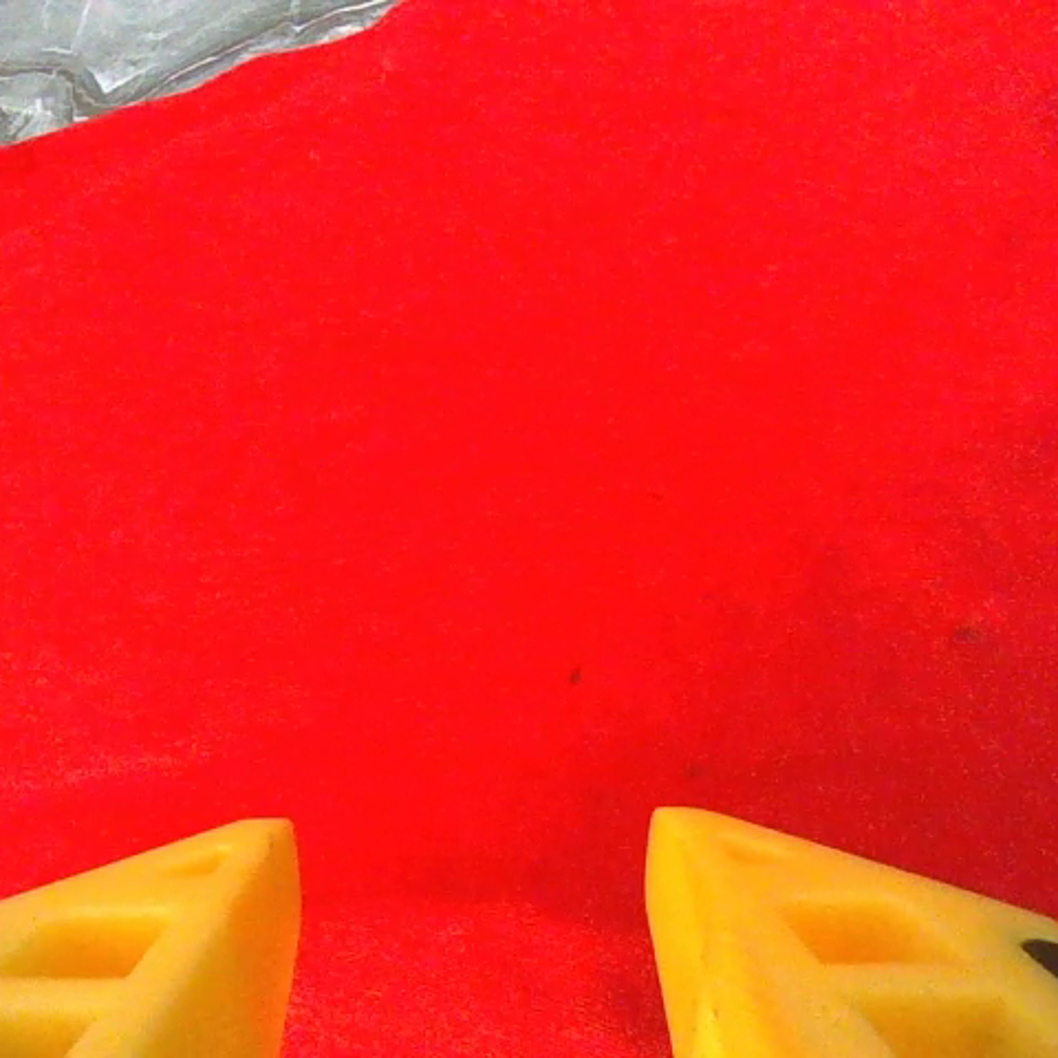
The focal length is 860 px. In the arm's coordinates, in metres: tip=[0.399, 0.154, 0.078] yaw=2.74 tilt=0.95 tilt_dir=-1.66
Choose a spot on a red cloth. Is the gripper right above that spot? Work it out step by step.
Red cloth: at (457, 439)
Where the gripper would land: (610, 880)
Offset right in the image: about -0.023 m
Offset up in the image: about 0.087 m
Image right, in the arm's axes = (cos(yaw), sin(yaw)) = (cos(2.74), sin(2.74)) = (-0.920, 0.391)
Image up, in the arm's axes = (-sin(yaw), cos(yaw)) = (-0.391, -0.920)
Move = offset right * image right + offset up * image up = -0.023 * (-0.920, 0.391) + 0.087 * (-0.391, -0.920) = (-0.013, -0.089) m
Target = tip + move = (0.399, 0.154) + (-0.013, -0.089) = (0.386, 0.065) m
Distance to move = sqrt((-0.013)^2 + (-0.089)^2) = 0.090 m
Lined up (within 0.02 m)? 0.090 >= 0.02, so no
